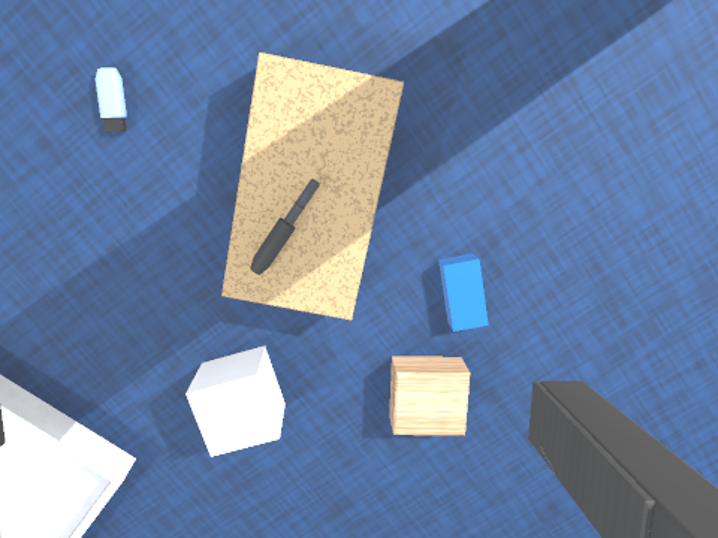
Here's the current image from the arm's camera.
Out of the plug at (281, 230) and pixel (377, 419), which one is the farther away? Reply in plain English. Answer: Pixel (377, 419) is the more distant one.
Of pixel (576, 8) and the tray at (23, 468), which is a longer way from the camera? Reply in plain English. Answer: Farther: the tray at (23, 468)
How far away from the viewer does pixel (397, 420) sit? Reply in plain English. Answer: Maybe 38.4 cm.
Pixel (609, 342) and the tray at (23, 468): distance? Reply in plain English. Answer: My estimate is 45.2 cm.
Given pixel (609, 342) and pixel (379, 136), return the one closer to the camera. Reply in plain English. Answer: Pretty sure it's pixel (379, 136).
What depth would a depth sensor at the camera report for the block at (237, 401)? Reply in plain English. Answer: That's 35.3 cm.
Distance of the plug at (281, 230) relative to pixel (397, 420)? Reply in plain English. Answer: About 16.1 cm.
